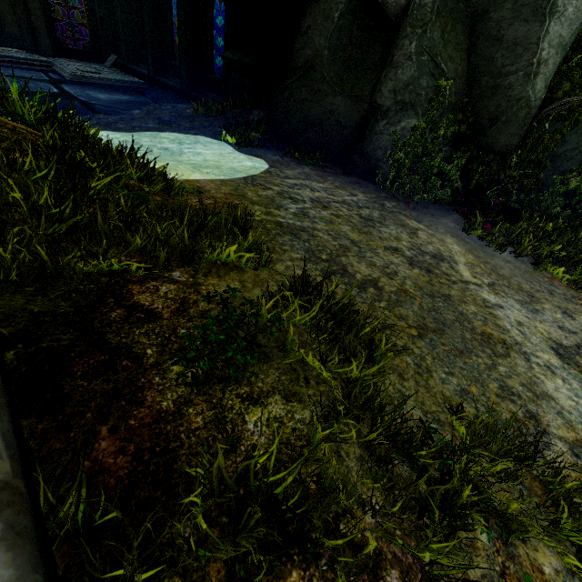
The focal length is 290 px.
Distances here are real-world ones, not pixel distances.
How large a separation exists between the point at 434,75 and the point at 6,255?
24.3 feet

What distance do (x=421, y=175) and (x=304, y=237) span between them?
14.4 feet

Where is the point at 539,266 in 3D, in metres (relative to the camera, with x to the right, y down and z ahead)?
(4.46, -0.43, 5.21)

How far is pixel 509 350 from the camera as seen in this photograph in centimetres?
315

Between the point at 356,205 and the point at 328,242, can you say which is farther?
the point at 356,205

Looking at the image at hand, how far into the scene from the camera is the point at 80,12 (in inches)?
797

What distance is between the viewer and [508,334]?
135 inches

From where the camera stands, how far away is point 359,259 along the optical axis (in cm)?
380

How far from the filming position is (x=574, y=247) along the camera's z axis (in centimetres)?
584

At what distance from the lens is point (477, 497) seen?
148cm

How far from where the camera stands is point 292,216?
4.33 m

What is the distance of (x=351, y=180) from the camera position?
7.27 meters

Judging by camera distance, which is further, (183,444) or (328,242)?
(328,242)

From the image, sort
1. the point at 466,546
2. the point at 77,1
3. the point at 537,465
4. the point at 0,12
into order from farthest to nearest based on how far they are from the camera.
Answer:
the point at 77,1 > the point at 0,12 > the point at 537,465 > the point at 466,546

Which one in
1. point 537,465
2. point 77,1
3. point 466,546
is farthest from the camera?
point 77,1

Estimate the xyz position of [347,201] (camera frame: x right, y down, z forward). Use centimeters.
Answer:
(116, -182, 592)

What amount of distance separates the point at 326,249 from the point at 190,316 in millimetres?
2148

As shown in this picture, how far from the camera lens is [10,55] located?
1348 centimetres

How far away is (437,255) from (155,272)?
4.35 m

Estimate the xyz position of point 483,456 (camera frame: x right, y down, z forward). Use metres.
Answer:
(1.18, 1.02, 1.78)

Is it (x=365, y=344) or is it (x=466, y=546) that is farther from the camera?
(x=365, y=344)

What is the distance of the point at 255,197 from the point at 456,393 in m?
3.69

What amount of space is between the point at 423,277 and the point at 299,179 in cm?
373
